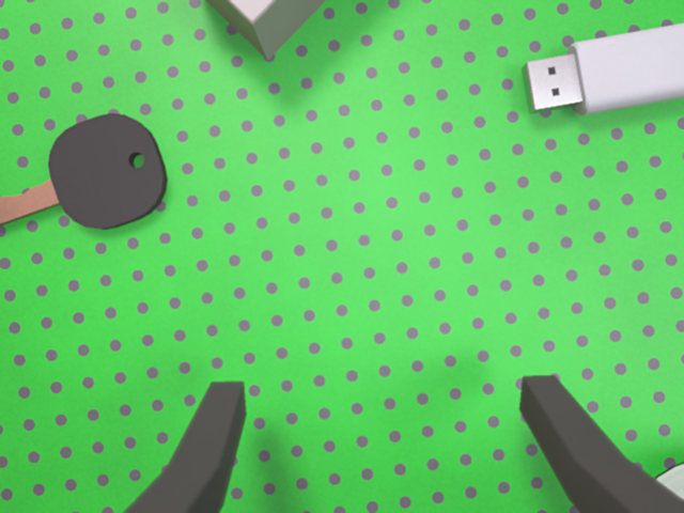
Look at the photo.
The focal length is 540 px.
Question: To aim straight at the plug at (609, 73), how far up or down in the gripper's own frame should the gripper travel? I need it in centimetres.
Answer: Up 6.8 cm.

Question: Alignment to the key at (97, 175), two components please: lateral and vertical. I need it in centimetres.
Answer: Left 7.1 cm, up 4.4 cm.

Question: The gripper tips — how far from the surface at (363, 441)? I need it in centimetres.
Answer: 2.5 cm.

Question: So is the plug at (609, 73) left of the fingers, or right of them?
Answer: Right.

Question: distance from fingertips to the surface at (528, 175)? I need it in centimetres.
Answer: 6.7 cm.

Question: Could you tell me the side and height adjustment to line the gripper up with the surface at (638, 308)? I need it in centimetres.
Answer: Right 6.7 cm, up 1.1 cm.

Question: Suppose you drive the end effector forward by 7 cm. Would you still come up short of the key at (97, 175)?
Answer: Nope.

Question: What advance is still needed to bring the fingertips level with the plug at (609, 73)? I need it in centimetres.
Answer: 3.3 cm.

